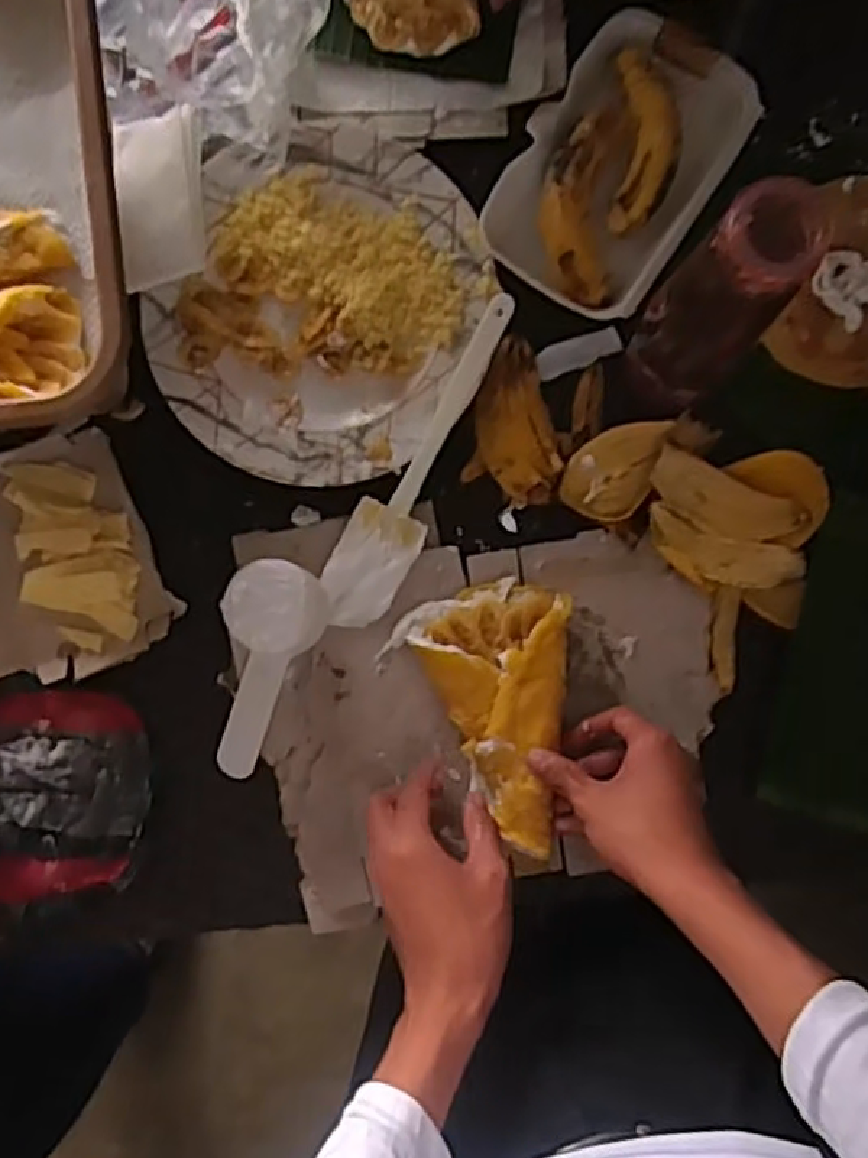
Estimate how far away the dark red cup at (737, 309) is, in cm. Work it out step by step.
Edges: (817, 188), (639, 402)
True size ≈ 15.3 cm
Size in the image = √((817 - 639)² + (402 - 188)²) = 278 px
Focal length ≈ 910 px
Depth = focal length × true size / size in the image = 910 × 15.3 / 278 = 50.1 cm
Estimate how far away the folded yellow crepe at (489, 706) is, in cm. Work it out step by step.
Edges: (532, 585), (508, 849)
True size ≈ 17.2 cm
Size in the image = √((532 - 508)² + (849 - 585)²) = 265 px
Depth = focal length × true size / size in the image = 910 × 17.2 / 265 = 59.1 cm
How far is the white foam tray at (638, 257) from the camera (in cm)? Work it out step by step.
Edges: (691, 35), (525, 283)
True size ≈ 19.0 cm
Size in the image = √((691 - 525)² + (283 - 35)²) = 298 px
Depth = focal length × true size / size in the image = 910 × 19.0 / 298 = 58.0 cm
